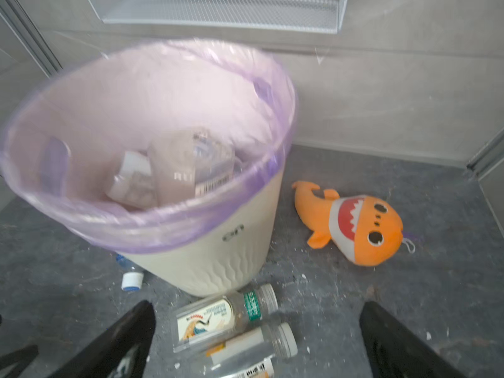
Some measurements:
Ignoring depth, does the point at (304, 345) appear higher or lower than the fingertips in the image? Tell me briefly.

In the image, the point at (304, 345) appears lower than the fingertips.

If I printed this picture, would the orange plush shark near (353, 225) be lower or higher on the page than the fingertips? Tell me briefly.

The orange plush shark near (353, 225) is higher in the picture.

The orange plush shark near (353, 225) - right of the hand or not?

Yes

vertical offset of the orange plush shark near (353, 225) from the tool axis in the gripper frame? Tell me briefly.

Shift 0.126 m down.

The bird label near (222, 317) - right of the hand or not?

No

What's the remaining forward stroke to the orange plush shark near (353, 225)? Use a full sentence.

Moving straight along its axis, the tool tip reaches the level of the orange plush shark near (353, 225) after 0.231 m.

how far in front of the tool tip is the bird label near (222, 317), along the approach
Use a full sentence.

The gripper's remaining advance to be level with the bird label near (222, 317) is 0.137 m.

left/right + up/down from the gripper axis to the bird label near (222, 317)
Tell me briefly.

Shift 0.051 m left and 0.210 m down.

